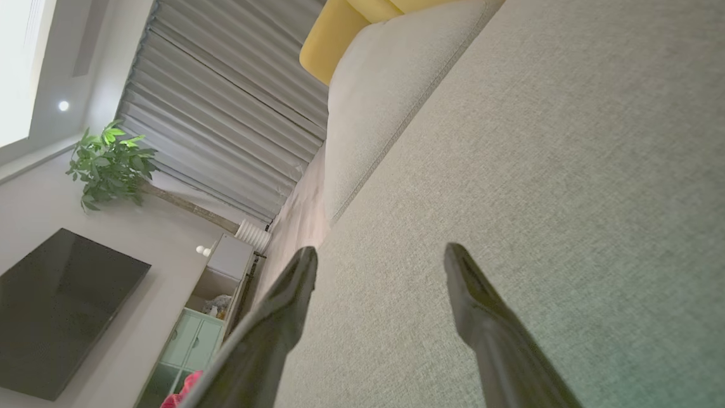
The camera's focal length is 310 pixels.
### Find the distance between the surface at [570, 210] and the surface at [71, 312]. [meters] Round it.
2.9

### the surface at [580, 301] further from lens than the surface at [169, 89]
no

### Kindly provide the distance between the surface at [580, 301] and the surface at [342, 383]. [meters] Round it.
0.2

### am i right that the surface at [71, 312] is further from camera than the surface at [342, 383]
yes

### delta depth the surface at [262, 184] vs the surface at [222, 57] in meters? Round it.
0.7

